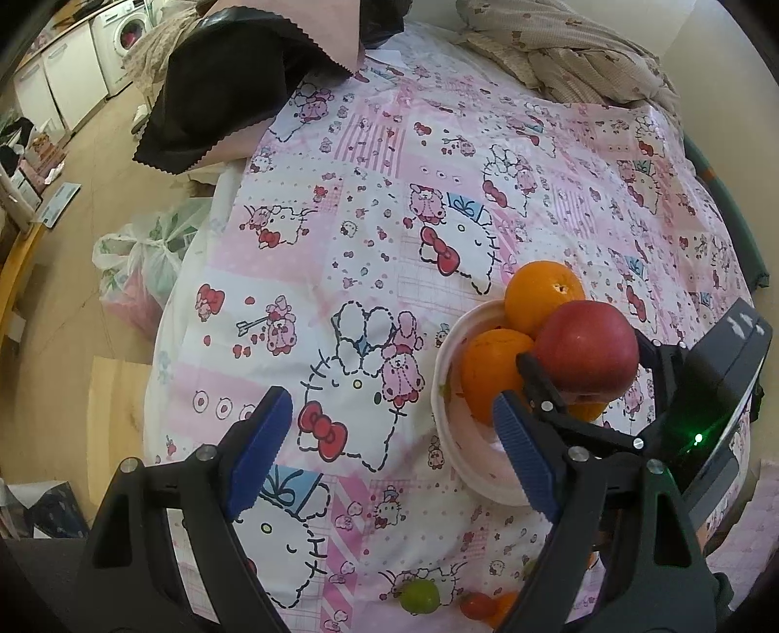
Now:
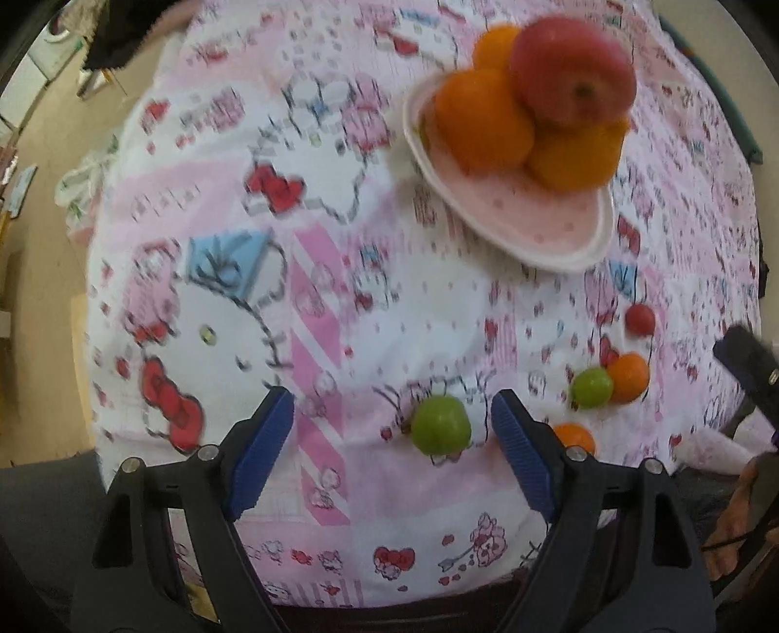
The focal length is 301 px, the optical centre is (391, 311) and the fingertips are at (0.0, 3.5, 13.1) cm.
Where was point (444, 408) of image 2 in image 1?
[424, 590]
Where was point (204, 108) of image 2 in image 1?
[259, 318]
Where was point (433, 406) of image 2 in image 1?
[416, 587]
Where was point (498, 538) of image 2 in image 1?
out of view
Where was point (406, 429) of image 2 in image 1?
[397, 594]
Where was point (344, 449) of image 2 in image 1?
[353, 602]
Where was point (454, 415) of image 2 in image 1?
[429, 595]
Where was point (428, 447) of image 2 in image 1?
[409, 609]
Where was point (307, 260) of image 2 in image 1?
[346, 497]
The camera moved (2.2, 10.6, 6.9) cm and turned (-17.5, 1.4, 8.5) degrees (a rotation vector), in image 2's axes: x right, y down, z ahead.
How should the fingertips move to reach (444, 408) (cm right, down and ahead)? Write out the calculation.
In image 1: (424, 590)
Lens distortion: too large to triangulate
Estimated depth ≈ 14.7 cm
Right of the camera ≈ 2.7 cm
Down from the camera ≈ 4.9 cm
Offset = (right, down, depth) - fingertips = (2.7, 4.9, 14.7) - (0.0, 3.5, 13.1) = (2.7, 1.4, 1.6) cm
Between the fingers? no
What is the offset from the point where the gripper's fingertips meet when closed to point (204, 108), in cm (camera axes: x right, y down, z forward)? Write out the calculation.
In image 1: (259, 318)
Lens distortion: too large to triangulate
Estimated depth ≈ 15.6 cm
Right of the camera ≈ -14.3 cm
Down from the camera ≈ -15.6 cm
Offset = (right, down, depth) - fingertips = (-14.3, -15.6, 15.6) - (0.0, 3.5, 13.1) = (-14.3, -19.1, 2.5) cm
Between the fingers? no
